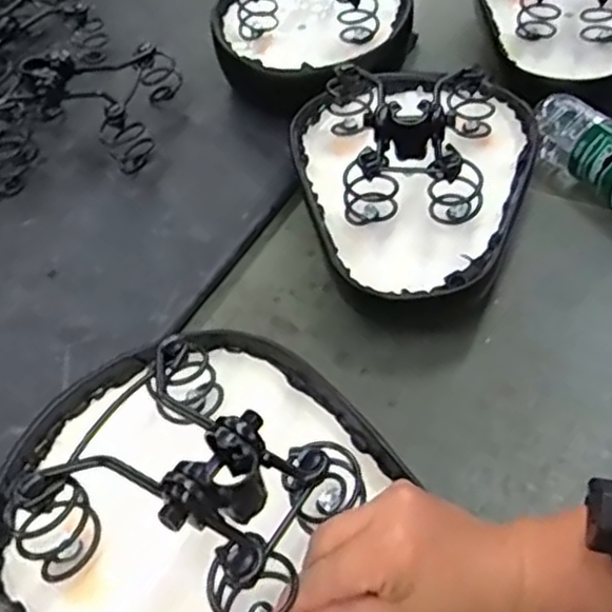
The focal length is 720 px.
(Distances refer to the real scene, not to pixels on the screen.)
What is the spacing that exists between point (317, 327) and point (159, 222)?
0.191m

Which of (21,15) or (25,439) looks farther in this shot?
(21,15)

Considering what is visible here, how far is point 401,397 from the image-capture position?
0.552 meters

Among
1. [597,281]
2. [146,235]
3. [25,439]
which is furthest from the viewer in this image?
[146,235]

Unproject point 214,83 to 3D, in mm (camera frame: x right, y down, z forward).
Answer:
(-104, -253, 802)

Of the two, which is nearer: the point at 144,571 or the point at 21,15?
the point at 144,571

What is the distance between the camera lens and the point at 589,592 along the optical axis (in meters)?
0.368

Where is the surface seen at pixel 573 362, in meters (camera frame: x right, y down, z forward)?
(0.205, 0.043, 0.544)

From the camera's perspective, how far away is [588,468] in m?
0.504

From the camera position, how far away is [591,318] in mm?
570

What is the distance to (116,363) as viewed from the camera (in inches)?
20.97

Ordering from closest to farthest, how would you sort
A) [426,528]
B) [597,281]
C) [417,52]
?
[426,528]
[597,281]
[417,52]

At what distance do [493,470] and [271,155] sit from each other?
378mm

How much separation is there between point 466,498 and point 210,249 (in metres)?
0.303

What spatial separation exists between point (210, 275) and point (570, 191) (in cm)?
34.5

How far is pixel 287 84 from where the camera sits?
2.364ft

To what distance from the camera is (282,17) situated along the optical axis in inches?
31.40

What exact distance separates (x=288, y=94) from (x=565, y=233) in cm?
31.3

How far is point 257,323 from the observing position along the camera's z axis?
0.613 metres

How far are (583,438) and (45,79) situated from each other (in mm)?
590

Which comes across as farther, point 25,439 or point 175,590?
point 25,439

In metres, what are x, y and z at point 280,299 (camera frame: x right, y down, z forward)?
(-0.021, -0.007, 0.615)

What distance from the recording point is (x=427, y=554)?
0.354 metres
